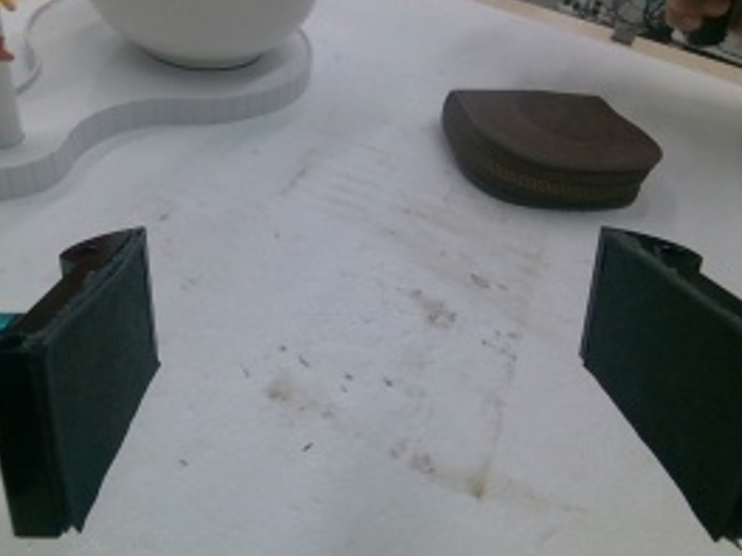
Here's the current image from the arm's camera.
- How wide do my fingers need to spread to hold the brown pouch?
- 0.110 m
- What's the camera's distance to the brown pouch?
- 0.303 m
